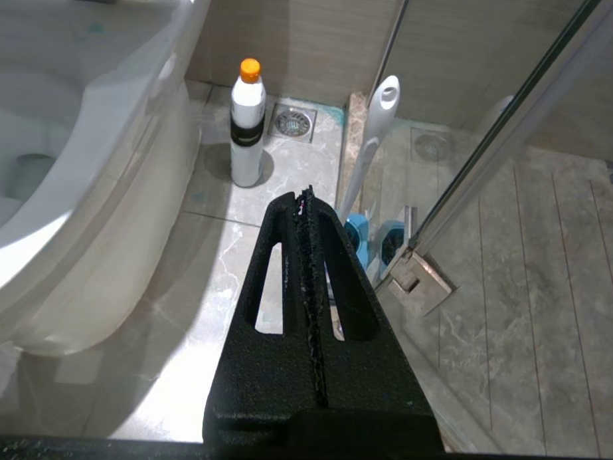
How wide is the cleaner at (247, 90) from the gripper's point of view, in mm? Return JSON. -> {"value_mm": 57}
